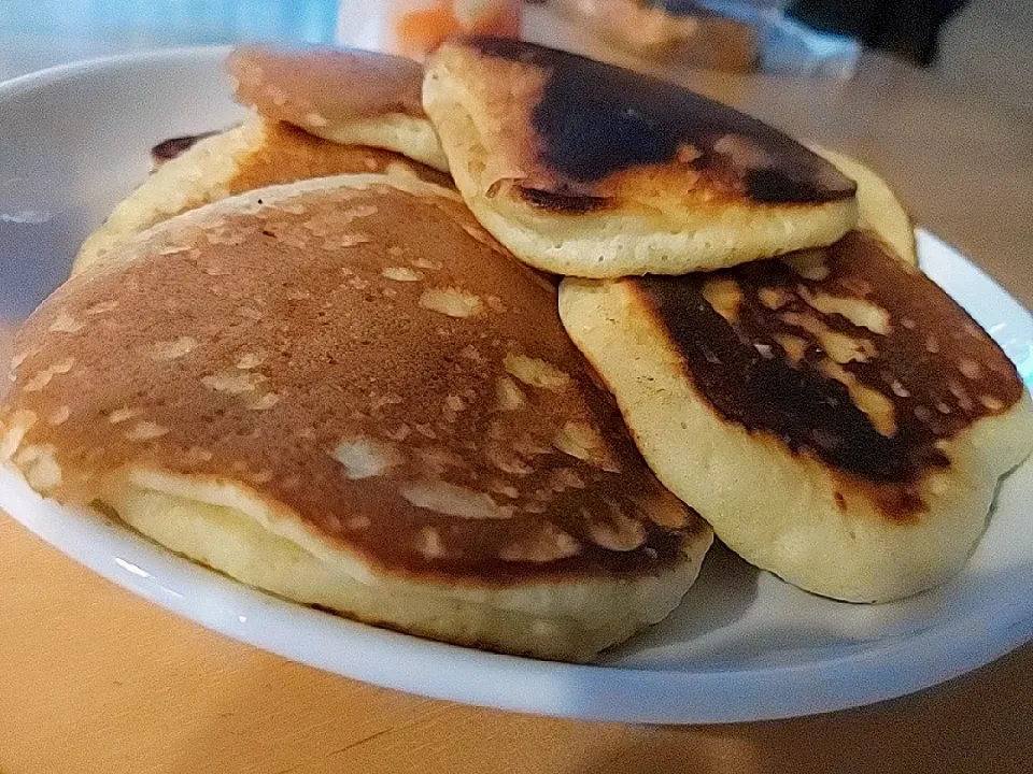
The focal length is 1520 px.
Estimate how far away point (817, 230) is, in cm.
30.6
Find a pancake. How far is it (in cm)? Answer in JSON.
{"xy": [620, 167], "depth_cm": 29.7}
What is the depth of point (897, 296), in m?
0.319
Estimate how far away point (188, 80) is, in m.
0.373
